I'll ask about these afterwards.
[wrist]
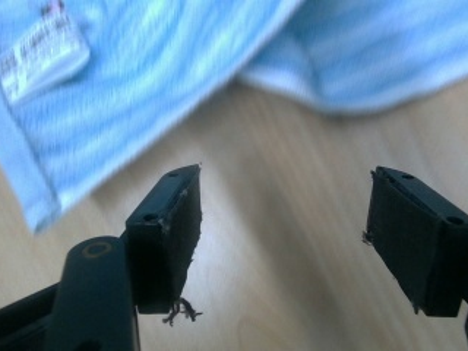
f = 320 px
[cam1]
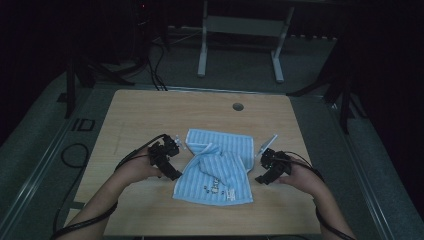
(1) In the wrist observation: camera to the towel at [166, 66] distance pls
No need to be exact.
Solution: 6 inches
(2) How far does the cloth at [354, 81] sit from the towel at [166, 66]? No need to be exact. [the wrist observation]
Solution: 3 inches
